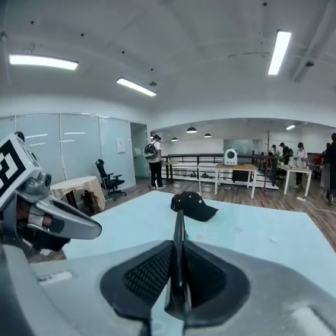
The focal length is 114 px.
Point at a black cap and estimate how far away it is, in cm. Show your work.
Pixel: (193, 206)
Endpoints: (189, 216), (199, 195)
Apparent size = √((199 - 189)² + (216 - 195)²) = 23 px
Real size ≈ 12.6 cm
Distance from the camera = focal length · real size / apparent size = 114 · 12.6 / 23 = 62.5 cm
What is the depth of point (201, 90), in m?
3.183
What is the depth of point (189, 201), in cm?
58.6
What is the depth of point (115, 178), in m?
3.129
